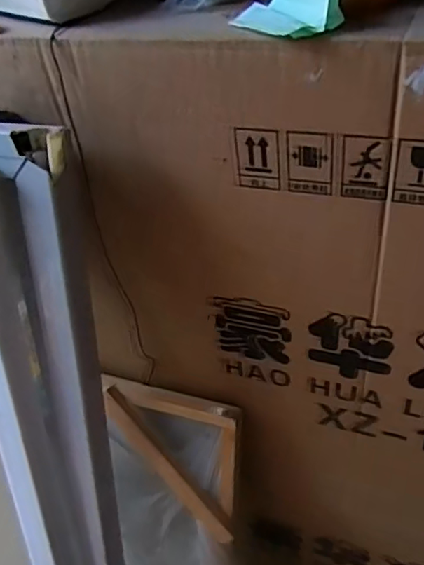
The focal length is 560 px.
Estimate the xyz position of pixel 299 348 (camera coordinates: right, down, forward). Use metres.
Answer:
(0.102, 0.077, 0.644)

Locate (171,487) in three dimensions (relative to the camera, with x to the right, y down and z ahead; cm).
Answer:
(-6.0, 30.1, 79.9)

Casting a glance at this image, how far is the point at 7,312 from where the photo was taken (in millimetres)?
565

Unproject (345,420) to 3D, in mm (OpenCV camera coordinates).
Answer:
(170, 176, 694)

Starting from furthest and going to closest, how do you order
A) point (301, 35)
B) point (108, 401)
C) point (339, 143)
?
point (108, 401)
point (339, 143)
point (301, 35)

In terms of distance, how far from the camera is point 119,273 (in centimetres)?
65.9

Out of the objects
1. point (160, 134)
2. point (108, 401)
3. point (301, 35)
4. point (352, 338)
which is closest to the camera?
point (301, 35)

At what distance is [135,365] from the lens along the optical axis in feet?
2.53

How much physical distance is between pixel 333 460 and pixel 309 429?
0.07 m

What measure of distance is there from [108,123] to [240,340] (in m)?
0.29

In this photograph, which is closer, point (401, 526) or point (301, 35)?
point (301, 35)

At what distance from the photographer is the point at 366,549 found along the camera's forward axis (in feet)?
2.90

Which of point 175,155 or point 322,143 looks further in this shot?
point 175,155

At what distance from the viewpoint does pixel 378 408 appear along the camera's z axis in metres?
0.66

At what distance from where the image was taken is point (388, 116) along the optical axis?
17.12 inches

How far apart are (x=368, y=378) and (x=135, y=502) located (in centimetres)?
41.4

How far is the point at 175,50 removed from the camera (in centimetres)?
45.3

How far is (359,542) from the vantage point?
88.5 cm

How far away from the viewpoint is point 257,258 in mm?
589

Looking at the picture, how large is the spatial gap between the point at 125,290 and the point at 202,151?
226 mm

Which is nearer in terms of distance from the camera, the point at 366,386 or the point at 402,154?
the point at 402,154

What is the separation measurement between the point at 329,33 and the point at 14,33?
11.42 inches

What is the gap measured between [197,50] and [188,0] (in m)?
0.10
